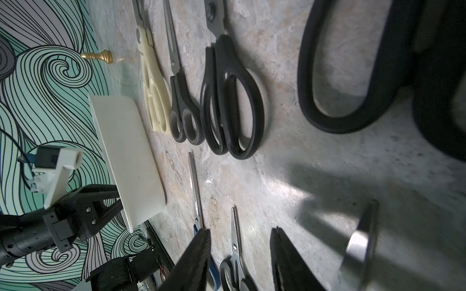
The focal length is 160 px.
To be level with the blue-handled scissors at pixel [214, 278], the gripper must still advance 5.0 centimeters.
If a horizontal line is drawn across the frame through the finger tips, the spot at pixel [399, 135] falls above it.
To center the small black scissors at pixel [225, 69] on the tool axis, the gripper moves 0.8 centimeters to the left and 8.1 centimeters up.
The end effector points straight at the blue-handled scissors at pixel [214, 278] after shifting 2.9 centimeters to the left and 14.5 centimeters down.
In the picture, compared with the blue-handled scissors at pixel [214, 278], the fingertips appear higher.
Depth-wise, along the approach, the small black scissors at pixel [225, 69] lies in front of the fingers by 4.5 centimeters.
